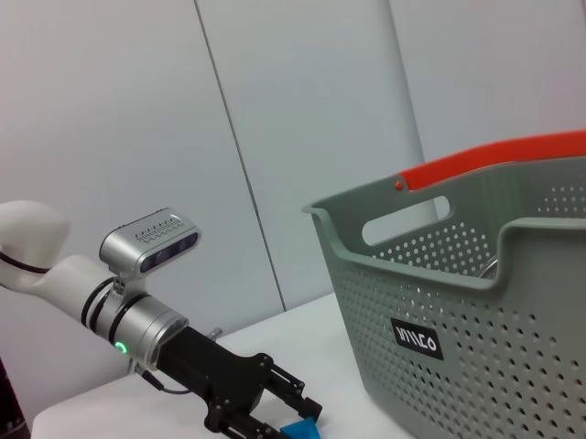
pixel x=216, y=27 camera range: 82.1 cm
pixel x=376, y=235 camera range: 93.8 cm
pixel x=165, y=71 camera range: 80.7 cm
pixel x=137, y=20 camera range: 78.9 cm
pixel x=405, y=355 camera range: 42.4 cm
